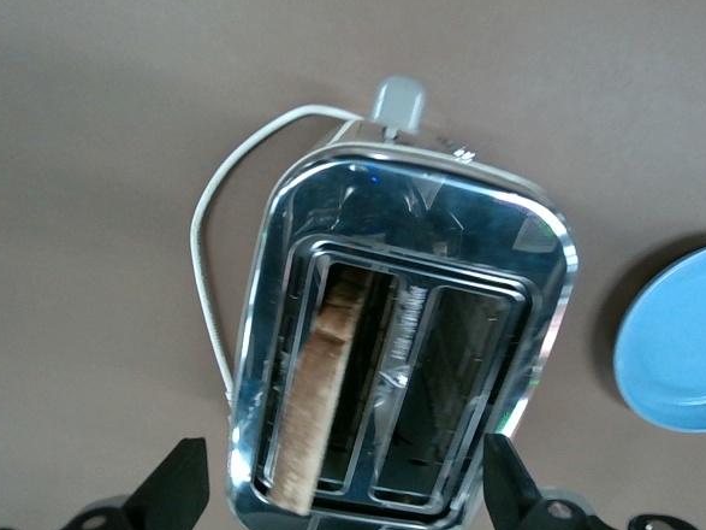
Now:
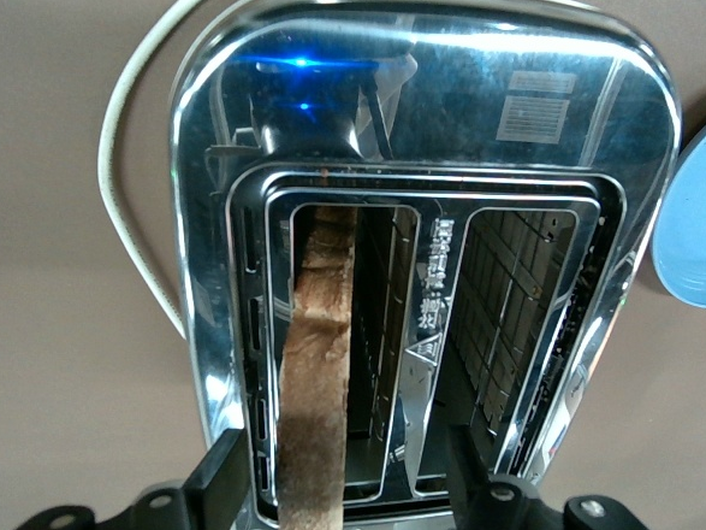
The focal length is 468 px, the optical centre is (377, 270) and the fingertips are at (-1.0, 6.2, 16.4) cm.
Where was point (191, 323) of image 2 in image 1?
[249, 320]
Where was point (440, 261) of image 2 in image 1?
[414, 315]
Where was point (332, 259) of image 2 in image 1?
[345, 302]
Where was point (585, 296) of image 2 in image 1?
[507, 360]
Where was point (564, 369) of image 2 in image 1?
[490, 414]
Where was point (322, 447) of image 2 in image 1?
[314, 409]
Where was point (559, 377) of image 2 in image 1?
[486, 421]
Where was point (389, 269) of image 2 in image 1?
[381, 321]
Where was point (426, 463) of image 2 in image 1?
[383, 478]
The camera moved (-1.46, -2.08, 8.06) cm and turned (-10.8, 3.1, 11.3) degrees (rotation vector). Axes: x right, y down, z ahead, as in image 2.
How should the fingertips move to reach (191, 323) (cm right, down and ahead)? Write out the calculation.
In image 1: (249, 320)
Lens distortion: small
Corrected for the turn = (249, 320) rotated by (10.8, -3.1, -11.3) degrees = (226, 259)
Shift in y = 259 - 323 = -64 px
Pixels from centre = 259 - 270 = -11 px
Depth = (focal length × move down - pixels from centre × move ahead) / shift = (468 × (-2.08) - (-11) × 8.06) / (-64) = (-973.44 - (-88.66)) / (-64) = -884.78 / (-64) = 13.8 cm
Right of the camera = (x - centre x) × depth / focal length = (191 - 377) × 13.8 / 468 = -5.5 cm
Down from the camera = (y - centre y) × depth / focal length = (323 - 270) × 13.8 / 468 = 1.6 cm
From the fingertips = (right, down, depth) - fingertips = (-5.5, 1.6, 13.8) - (-1.0, 6.2, 16.4) = (-4.5, -4.6, -2.6) cm
Is that point where the fingertips would close? no
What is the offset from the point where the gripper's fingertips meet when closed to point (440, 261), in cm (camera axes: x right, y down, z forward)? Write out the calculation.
In image 1: (414, 315)
Lens distortion: small
Corrected for the turn = (414, 315) rotated by (10.8, -3.1, -11.3) degrees = (388, 221)
Shift in x = 388 - 440 = -52 px
Pixels from centre = 388 - 377 = 11 px
Depth = (focal length × move right - pixels from centre × move ahead) / shift = (468 × (-1.46) - 11 × 8.06) / (-52) = (-683.28 - 88.66) / (-52) = -771.94 / (-52) = 14.8 cm
Right of the camera = (x - centre x) × depth / focal length = (440 - 377) × 14.8 / 468 = 2.0 cm
Down from the camera = (y - centre y) × depth / focal length = (261 - 270) × 14.8 / 468 = -0.3 cm
From the fingertips = (right, down, depth) - fingertips = (2.0, -0.3, 14.8) - (-1.0, 6.2, 16.4) = (3.0, -6.5, -1.6) cm
Is that point where the fingertips would close? no
